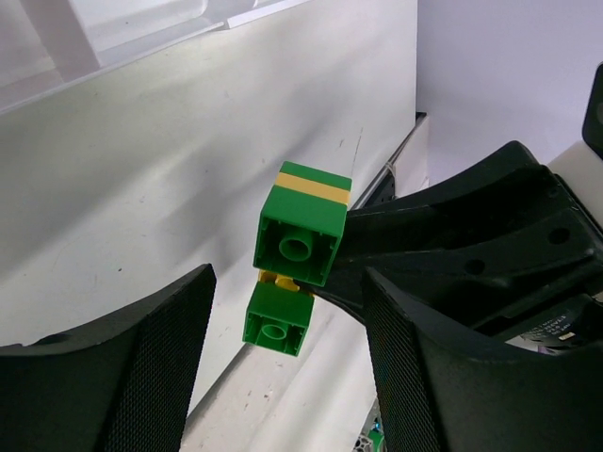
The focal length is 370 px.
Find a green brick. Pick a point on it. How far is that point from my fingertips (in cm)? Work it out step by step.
Where the fingertips would meet: at (285, 272), depth ~ 14.9 cm
Green brick: at (279, 313), depth ~ 17.6 cm
Ahead = object depth - fingertip depth = 17.6 - 14.9 = 2.7 cm
Right of the fingertips ~ -0.4 cm
Down from the fingertips ~ 2.3 cm
Total distance = sqrt(ahead**2 + right**2 + down**2) = sqrt(2.7**2 + (-0.4)**2 + 2.3**2) = 3.6 cm
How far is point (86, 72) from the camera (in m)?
0.145
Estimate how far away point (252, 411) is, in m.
0.344
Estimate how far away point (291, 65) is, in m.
0.296
